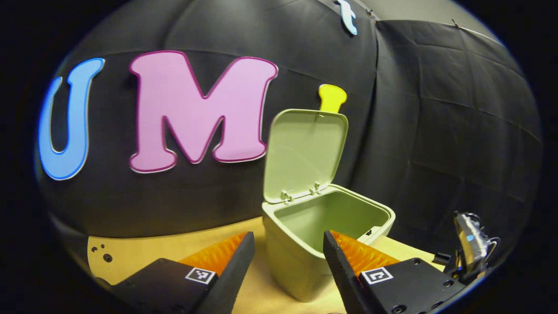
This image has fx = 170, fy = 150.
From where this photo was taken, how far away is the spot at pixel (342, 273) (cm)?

7.7 cm.

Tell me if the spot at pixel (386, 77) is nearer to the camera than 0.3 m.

Nope.

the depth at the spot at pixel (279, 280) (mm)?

327 mm.

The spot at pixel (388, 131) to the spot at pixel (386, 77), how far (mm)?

351 mm.

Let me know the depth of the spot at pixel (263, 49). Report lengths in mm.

370 mm.

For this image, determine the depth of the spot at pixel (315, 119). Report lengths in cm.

29.4 cm.

